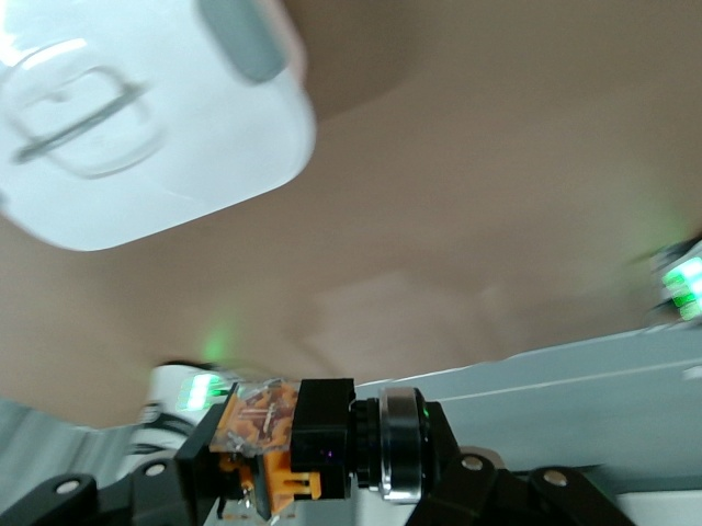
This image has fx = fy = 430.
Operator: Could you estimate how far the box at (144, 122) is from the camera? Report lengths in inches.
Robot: 13.2
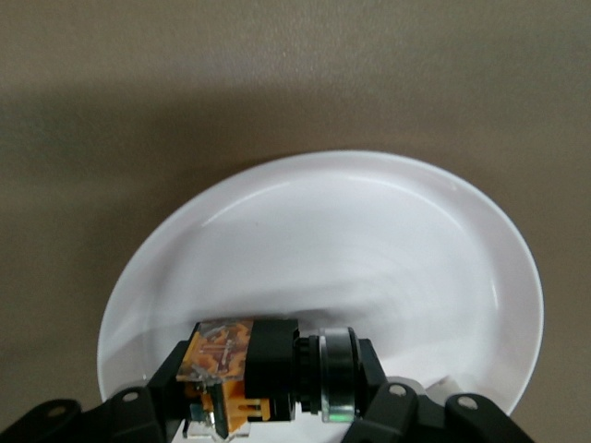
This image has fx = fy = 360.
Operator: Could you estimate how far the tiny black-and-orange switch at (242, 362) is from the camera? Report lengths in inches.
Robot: 5.0
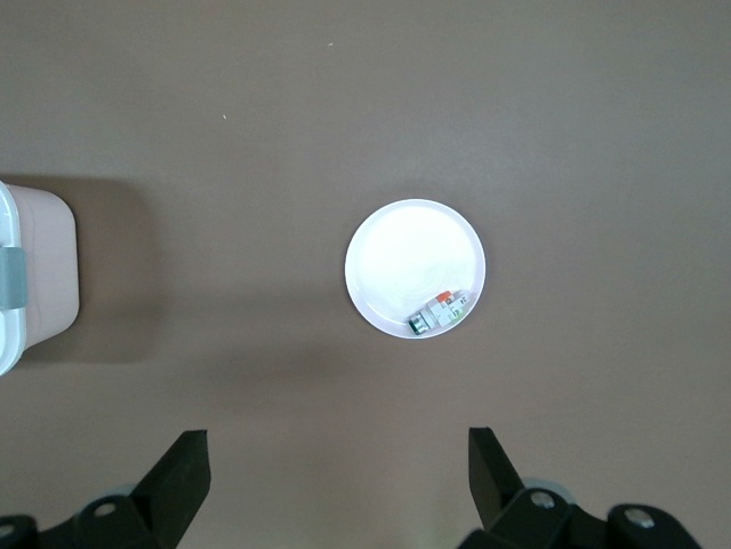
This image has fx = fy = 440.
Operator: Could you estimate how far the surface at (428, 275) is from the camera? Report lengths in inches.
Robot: 23.4
